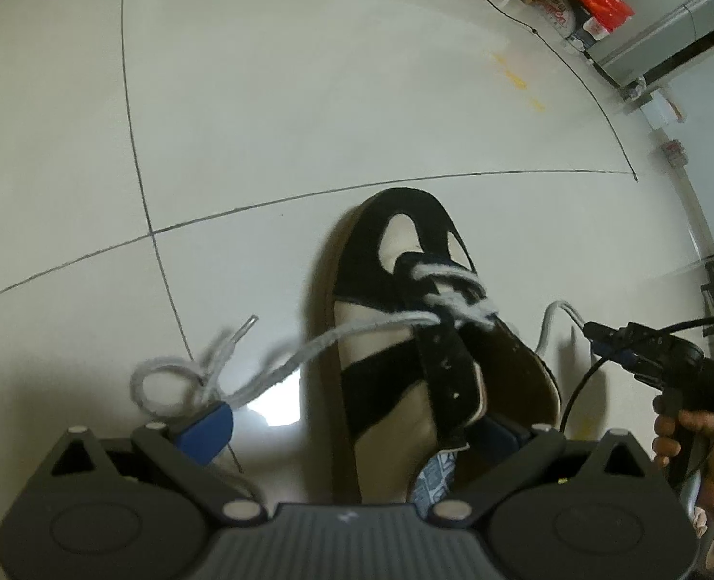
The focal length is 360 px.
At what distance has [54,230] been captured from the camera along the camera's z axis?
157mm

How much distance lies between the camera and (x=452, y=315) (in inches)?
6.53

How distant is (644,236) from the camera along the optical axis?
659 mm

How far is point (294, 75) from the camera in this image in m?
0.279

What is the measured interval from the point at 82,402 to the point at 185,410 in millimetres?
60

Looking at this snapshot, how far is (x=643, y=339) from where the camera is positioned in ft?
0.757

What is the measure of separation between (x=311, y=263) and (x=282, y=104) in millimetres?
142

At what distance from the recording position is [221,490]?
0.060 meters

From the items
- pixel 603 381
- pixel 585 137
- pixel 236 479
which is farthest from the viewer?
pixel 585 137

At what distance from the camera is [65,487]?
46 millimetres

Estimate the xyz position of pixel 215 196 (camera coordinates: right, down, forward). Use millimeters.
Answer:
(-89, -61, 212)

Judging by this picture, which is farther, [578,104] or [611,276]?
[578,104]

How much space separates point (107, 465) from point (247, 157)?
8.59 inches

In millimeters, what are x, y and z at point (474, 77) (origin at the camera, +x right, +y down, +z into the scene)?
(172, -314, 440)

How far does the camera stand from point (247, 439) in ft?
0.576

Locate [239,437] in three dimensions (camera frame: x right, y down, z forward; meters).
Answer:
(-0.063, 0.078, 0.174)

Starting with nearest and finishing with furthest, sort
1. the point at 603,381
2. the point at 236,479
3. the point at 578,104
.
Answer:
the point at 236,479 → the point at 603,381 → the point at 578,104

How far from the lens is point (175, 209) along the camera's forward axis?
0.197m

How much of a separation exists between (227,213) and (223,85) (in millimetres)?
124

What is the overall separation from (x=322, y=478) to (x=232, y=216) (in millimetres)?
167

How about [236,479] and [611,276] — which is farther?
[611,276]

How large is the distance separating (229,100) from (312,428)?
9.61 inches

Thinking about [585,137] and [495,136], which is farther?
[585,137]
